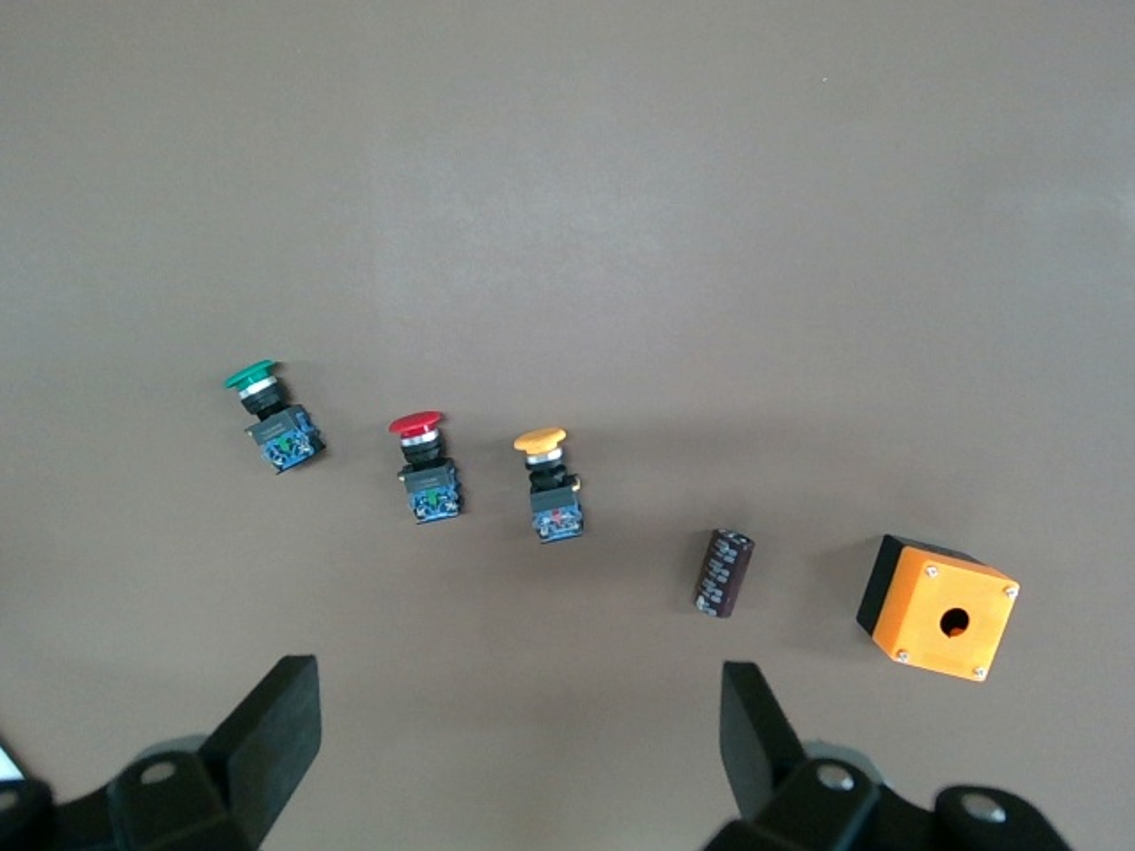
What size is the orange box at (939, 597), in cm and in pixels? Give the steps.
Real size ~ 8.5 cm
Endpoints: (915, 666), (955, 554)
Apparent size = sqrt((955 - 915)**2 + (666 - 554)**2) = 119 px
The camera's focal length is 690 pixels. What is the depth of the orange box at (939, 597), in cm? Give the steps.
Depth = focal length * real size / apparent size = 690 * 8.5 / 119 = 49.3 cm
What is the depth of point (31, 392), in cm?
51.9
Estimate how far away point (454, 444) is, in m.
0.53
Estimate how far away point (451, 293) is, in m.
0.51
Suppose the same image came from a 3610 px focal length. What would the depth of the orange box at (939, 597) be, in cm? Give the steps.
Depth = focal length * real size / apparent size = 3610 * 8.5 / 119 = 257.9 cm
